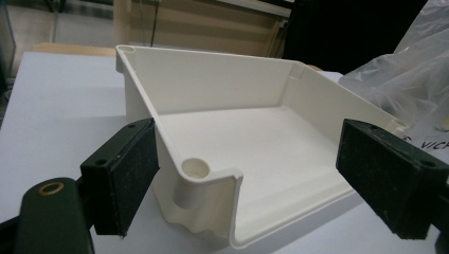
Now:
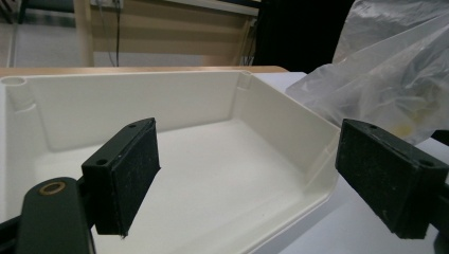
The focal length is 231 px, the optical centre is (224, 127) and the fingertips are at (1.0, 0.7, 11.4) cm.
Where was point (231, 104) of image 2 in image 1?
[282, 92]
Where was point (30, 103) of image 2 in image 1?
[133, 68]
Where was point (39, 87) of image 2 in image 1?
[139, 56]
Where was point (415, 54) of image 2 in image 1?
out of view
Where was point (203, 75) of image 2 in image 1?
[259, 61]
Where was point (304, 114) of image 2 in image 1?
[357, 103]
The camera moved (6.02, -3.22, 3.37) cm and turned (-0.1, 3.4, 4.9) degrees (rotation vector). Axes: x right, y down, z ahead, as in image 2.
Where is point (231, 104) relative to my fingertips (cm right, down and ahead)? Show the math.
Same point in image 1: (282, 92)
Lens distortion: small
Without the rotation = (282, 92) rotated by (0.1, -3.4, -4.9) degrees = (264, 88)
Disparity in x = 264 − 231 = 33 px
Pixels from centre = 264 − 224 = 40 px
Depth = (focal length × move right − pixels from centre × move ahead) / disparity = (231 × 6.02 − 40 × 3.37) / 33 = (1390.62 − 134.8) / 33 = 1255.82 / 33 = 38.1 cm
Right of the camera = (x − centre x) × depth / focal length = (231 − 224) × 38.1 / 231 = 1.2 cm
Down from the camera = (y − centre y) × depth / focal length = (104 − 127) × 38.1 / 231 = -3.8 cm
Offset = (right, down, depth) − fingertips = (1.2, -3.8, 38.1) − (1.0, 0.7, 11.4) = (0.2, -4.5, 26.7) cm
Between the fingers? no
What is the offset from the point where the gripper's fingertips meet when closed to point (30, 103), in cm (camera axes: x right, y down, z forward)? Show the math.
Same point in image 1: (133, 68)
Lens distortion: small
Without the rotation = (133, 68) rotated by (0.1, -3.4, -4.9) degrees = (112, 75)
Disparity in x = 112 − 30 = 82 px
Pixels from centre = 112 − 224 = -112 px
Depth = (focal length × move right − pixels from centre × move ahead) / disparity = (231 × 6.02 − (-112) × 3.37) / 82 = (1390.62 − (-377.44)) / 82 = 1768.06 / 82 = 21.6 cm
Right of the camera ≈ -18.4 cm
Down from the camera ≈ -2.3 cm
Offset = (right, down, depth) − fingertips = (-18.4, -2.3, 21.6) − (1.0, 0.7, 11.4) = (-19.4, -3.0, 10.2) cm
Between the fingers? no
